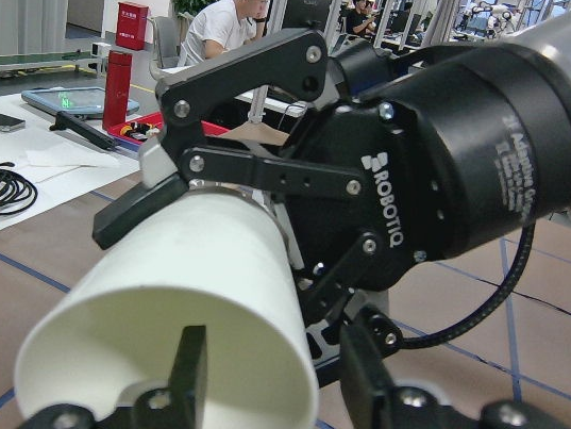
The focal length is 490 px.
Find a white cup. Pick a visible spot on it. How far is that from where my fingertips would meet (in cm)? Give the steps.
Where the fingertips would meet: pixel (281, 352), depth ≈ 16.0 cm
White cup: pixel (205, 261), depth ≈ 13.1 cm
Ahead = object depth - fingertip depth = 13.1 - 16.0 = -2.9 cm
Right of the fingertips ≈ -2.2 cm
Down from the fingertips ≈ -3.5 cm
Total distance = √(ahead² + right² + down²) = √((-2.9)² + (-2.2)² + (-3.5)²) = 5.0 cm
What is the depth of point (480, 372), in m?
0.650
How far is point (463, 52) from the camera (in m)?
0.216
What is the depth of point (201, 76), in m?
0.165
